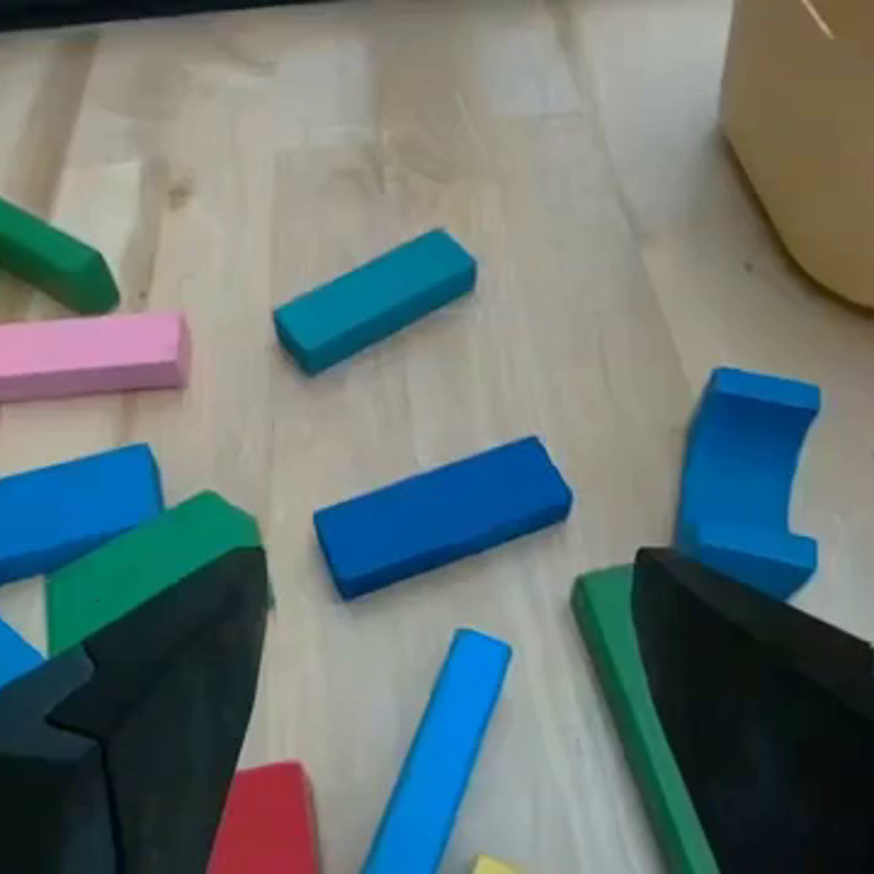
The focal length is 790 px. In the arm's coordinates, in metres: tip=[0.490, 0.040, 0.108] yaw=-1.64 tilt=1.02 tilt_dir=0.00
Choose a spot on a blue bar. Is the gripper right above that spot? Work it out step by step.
Blue bar: at (445, 751)
Where the gripper would land: (467, 753)
Gap right in the image ≈ -0.005 m
Gap up in the image ≈ 0.001 m
Image right, in the arm's axes = (cos(yaw), sin(yaw)) = (cos(-1.64), sin(-1.64)) = (-0.069, -0.998)
Image up, in the arm's axes = (-sin(yaw), cos(yaw)) = (0.998, -0.069)
Move = gap right * image right + gap up * image up = -0.005 * (-0.069, -0.998) + 0.001 * (0.998, -0.069) = (0.001, 0.005) m
New position = tip + move = (0.490, 0.040) + (0.001, 0.005) = (0.491, 0.045) m
Length of the move = sqrt(0.001^2 + 0.005^2) = 0.005 m
Lined up (within 0.02 m)? 0.005 < 0.02, so yes
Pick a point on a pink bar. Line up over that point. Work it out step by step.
Pink bar: at (105, 353)
Where the gripper would land: (467, 753)
Gap right in the image ≈ -0.112 m
Gap up in the image ≈ 0.132 m
Image right, in the arm's axes = (cos(yaw), sin(yaw)) = (cos(-1.64), sin(-1.64)) = (-0.069, -0.998)
Image up, in the arm's axes = (-sin(yaw), cos(yaw)) = (0.998, -0.069)
Move = gap right * image right + gap up * image up = -0.112 * (-0.069, -0.998) + 0.132 * (0.998, -0.069) = (0.139, 0.103) m
New position = tip + move = (0.490, 0.040) + (0.139, 0.103) = (0.629, 0.143) m
Length of the move = sqrt(0.139^2 + 0.103^2) = 0.173 m
Lined up already (within 0.02 m)? 0.173 >= 0.02, so no
